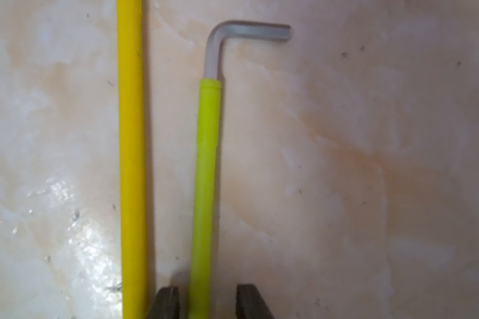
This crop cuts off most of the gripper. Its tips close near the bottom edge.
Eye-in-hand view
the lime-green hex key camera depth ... 0.098 m
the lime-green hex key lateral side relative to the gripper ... Right
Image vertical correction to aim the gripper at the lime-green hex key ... Up
